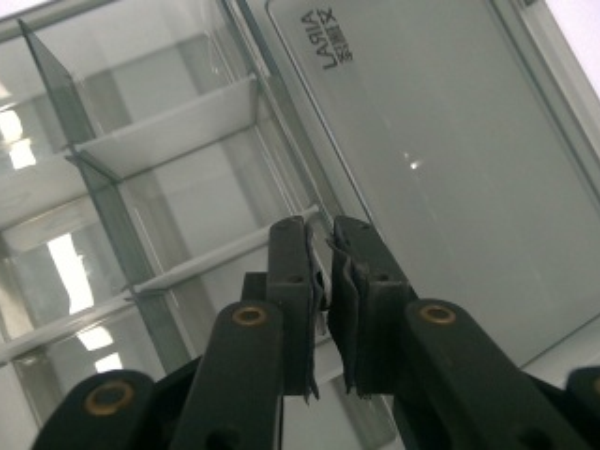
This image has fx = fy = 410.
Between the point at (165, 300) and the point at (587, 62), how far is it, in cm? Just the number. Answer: 22.3
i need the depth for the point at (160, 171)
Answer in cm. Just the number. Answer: 16.6
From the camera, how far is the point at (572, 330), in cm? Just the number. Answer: 17.4
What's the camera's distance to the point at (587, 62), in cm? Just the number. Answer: 20.0
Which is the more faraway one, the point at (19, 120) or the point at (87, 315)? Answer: point at (19, 120)
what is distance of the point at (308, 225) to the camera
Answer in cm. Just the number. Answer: 12.0
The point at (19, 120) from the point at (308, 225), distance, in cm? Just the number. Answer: 13.2
